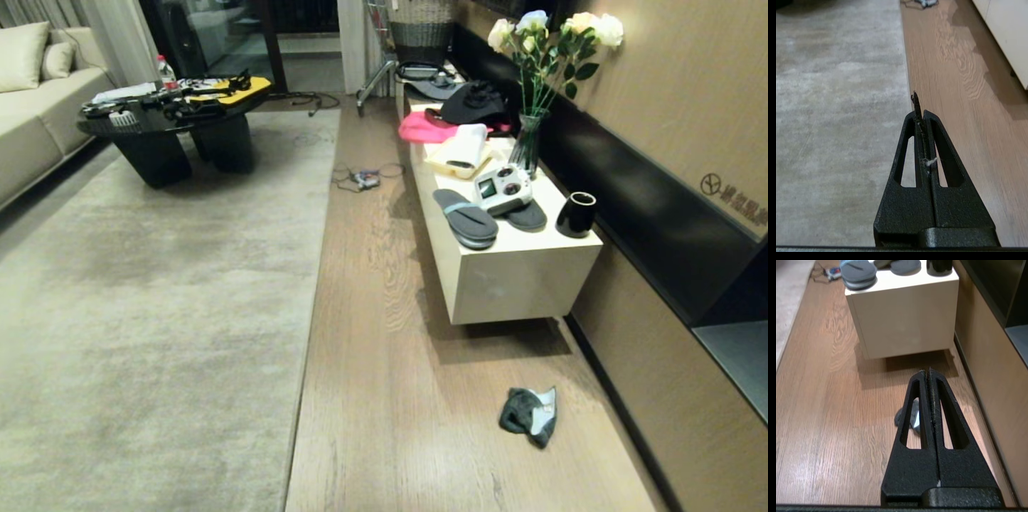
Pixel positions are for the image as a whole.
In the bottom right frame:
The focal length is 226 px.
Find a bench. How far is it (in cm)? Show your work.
Pixel: (901, 319)
Opposite edges: (851, 316), (957, 301)
Apparent size = √((957 - 851)² + (316 - 301)²) = 107 px
True size ≈ 37.0 cm
Depth = focal length · true size / apparent size = 226 · 37.0 / 107 = 78.1 cm
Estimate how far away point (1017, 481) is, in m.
0.623
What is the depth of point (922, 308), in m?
0.791
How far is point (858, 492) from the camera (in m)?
0.702
